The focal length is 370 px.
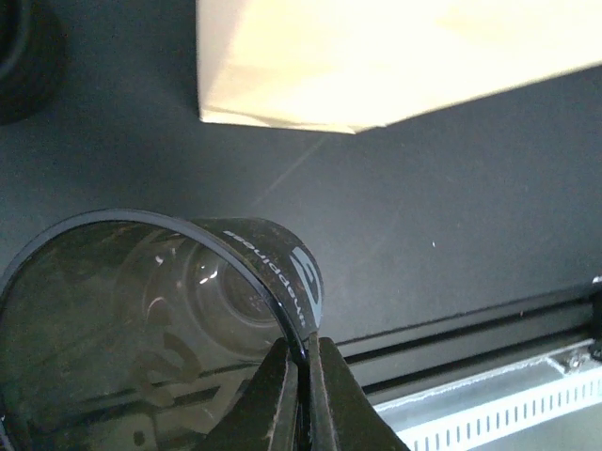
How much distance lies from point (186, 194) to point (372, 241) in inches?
5.46

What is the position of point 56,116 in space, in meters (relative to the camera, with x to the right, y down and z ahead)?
(-0.141, -0.064, 0.209)

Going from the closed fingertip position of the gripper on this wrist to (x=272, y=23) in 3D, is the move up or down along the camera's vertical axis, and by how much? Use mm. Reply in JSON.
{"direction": "up", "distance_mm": 89}

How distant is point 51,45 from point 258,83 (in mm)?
122

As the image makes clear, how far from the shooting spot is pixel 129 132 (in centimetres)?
22.1

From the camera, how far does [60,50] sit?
202 millimetres

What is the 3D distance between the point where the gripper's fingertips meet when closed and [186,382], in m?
0.066

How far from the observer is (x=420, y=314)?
0.302 m

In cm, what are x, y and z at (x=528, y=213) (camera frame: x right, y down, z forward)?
(20.1, -1.2, 32.4)

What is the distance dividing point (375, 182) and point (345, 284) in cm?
7.9

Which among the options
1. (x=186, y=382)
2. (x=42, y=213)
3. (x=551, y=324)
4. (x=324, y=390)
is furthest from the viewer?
(x=551, y=324)

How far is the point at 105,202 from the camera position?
0.222 metres

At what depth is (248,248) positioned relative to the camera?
97 millimetres

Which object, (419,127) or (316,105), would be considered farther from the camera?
(419,127)

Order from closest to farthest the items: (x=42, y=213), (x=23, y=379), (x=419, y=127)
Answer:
(x=23, y=379) → (x=42, y=213) → (x=419, y=127)

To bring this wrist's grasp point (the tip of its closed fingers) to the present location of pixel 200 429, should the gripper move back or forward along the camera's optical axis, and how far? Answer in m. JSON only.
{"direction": "forward", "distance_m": 0.028}

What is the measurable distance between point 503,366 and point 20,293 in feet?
1.216

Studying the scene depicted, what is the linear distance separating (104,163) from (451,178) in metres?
0.251

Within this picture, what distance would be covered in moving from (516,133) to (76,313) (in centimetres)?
33.8

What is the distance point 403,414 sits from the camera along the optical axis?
30.9 centimetres

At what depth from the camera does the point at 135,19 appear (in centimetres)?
21.6

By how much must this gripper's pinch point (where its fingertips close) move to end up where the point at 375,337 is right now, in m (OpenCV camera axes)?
(0.058, 0.054, 0.196)

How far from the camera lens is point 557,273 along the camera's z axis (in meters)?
0.344

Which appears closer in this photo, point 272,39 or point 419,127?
point 272,39

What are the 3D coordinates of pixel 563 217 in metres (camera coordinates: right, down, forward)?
(0.243, -0.010, 0.338)

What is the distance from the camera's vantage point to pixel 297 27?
0.337 feet

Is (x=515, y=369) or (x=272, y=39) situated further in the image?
(x=515, y=369)
